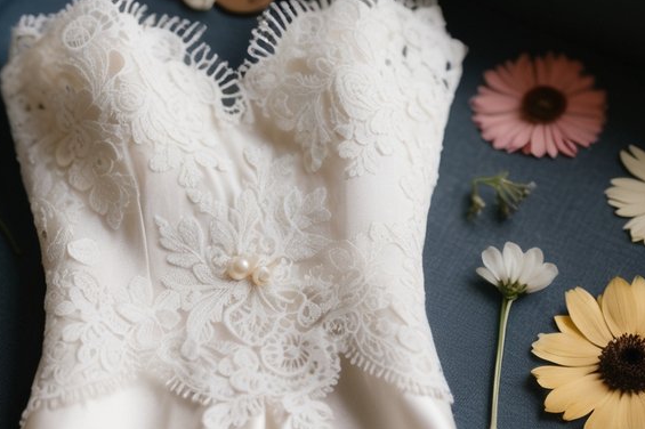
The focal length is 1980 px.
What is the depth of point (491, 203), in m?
0.526
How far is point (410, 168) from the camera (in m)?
0.503
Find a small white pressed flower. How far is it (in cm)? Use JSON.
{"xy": [512, 288], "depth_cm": 50.6}
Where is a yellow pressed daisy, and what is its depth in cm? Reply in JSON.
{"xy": [634, 364], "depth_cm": 49.4}
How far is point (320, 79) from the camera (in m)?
0.501
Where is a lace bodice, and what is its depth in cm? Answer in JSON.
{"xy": [235, 200], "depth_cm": 49.6}
